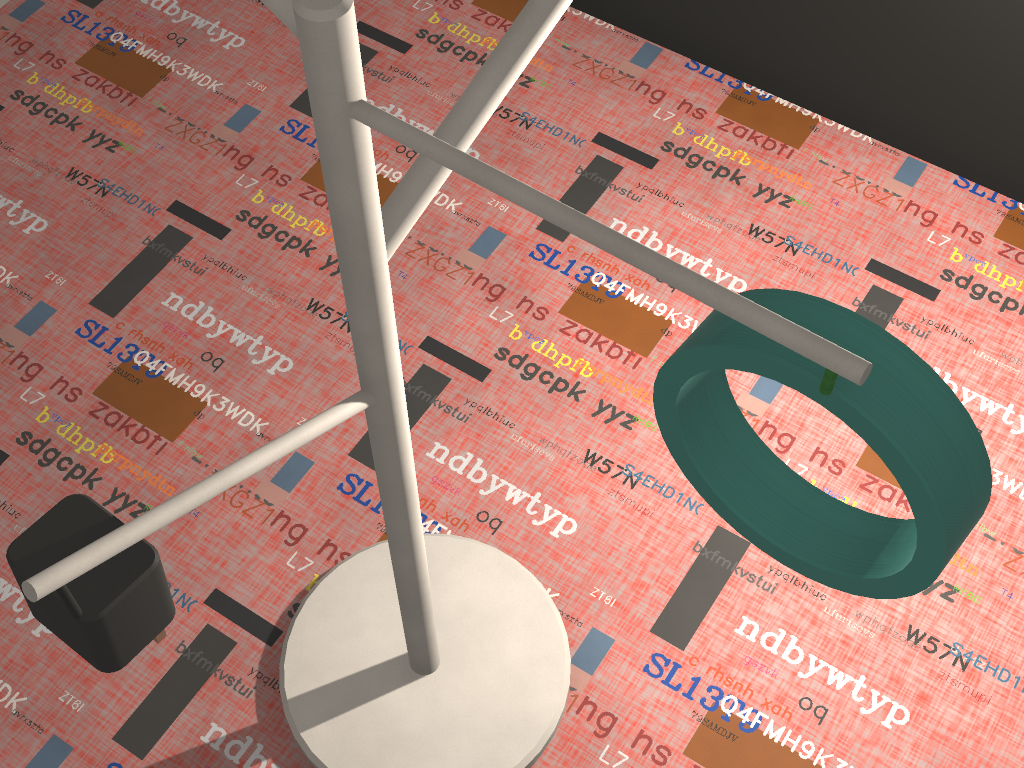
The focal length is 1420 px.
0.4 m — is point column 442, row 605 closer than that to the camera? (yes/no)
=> No.
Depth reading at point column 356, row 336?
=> It's 0.487 m away.
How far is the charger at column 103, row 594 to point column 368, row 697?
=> Roughly 0.311 m.
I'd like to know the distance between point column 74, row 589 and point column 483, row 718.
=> They're about 0.327 m apart.
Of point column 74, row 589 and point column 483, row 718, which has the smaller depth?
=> I'd say point column 74, row 589.
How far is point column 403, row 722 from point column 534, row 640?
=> My estimate is 0.081 m.
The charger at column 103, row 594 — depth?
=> I'd say 0.440 m.
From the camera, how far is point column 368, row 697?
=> 0.731 m or so.
